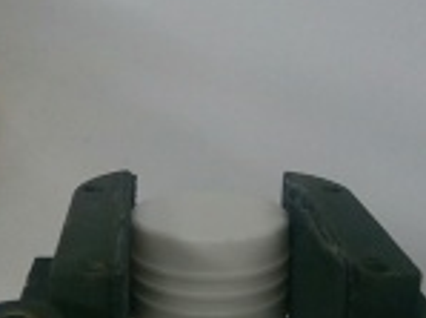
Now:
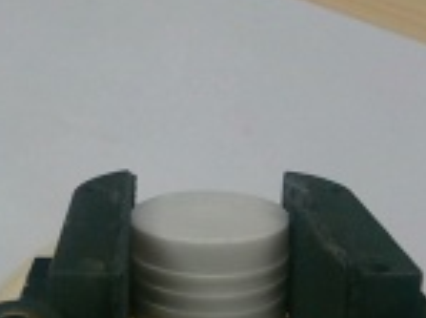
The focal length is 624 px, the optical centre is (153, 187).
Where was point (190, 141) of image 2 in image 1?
out of view
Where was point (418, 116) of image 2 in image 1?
out of view
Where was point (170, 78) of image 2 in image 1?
out of view
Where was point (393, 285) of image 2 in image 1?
on the gripper
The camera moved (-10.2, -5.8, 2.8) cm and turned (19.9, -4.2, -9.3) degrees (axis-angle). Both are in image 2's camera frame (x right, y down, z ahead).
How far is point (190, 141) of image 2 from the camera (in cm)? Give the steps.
Match in image 1: out of view, so can't triangulate
Depth ≈ 28.8 cm
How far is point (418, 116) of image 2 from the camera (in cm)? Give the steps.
Match in image 1: out of view, so can't triangulate
Depth ≈ 29.3 cm
